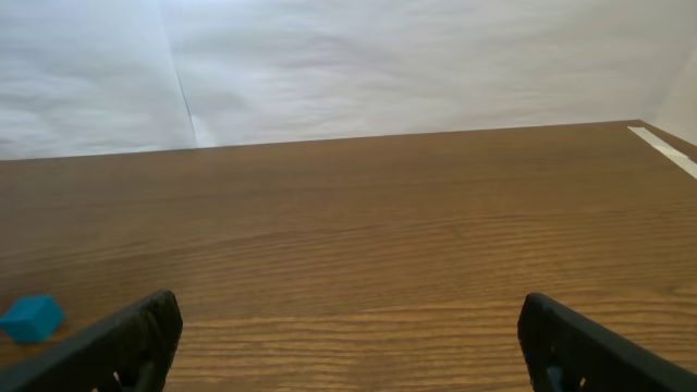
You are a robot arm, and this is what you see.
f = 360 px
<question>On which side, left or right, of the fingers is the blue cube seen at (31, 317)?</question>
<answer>Left.</answer>
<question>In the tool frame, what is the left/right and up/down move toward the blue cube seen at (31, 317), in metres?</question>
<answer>Left 0.262 metres, down 0.149 metres.</answer>
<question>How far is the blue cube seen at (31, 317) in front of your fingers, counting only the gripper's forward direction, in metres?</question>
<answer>0.132 metres.</answer>
